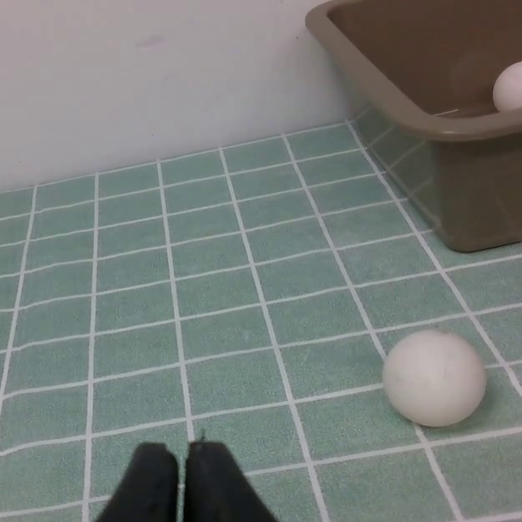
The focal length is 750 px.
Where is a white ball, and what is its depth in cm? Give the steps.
Position in the image: (433, 366)
Endpoints: (434, 330), (434, 426)
Apparent size = 426 - 330 = 96 px
Real size ≈ 3.9 cm
Depth = focal length · real size / apparent size = 750 · 3.9 / 96 = 30.5 cm
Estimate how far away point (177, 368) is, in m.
0.372
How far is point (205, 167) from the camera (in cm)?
53.4
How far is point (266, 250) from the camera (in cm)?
43.8
